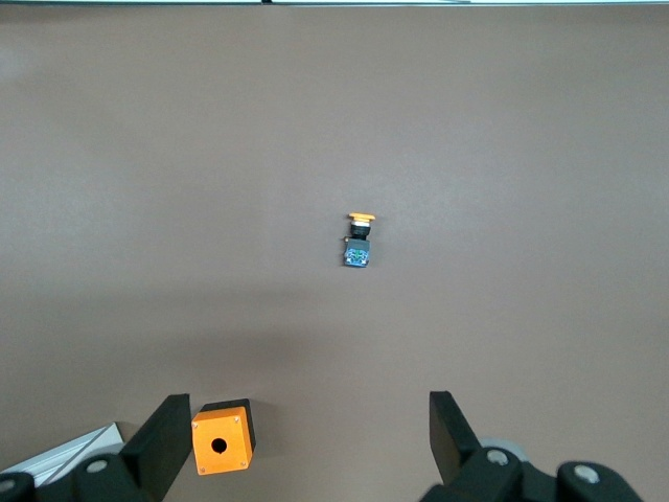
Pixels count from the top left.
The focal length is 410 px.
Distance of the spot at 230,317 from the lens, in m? Around 0.625 meters
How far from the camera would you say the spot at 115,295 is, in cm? Around 62.1 centimeters
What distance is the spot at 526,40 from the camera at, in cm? Around 60.5 centimeters
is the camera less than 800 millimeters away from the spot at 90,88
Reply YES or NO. YES
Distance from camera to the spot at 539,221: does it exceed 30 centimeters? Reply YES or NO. YES
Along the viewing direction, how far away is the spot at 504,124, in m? Around 0.612 meters
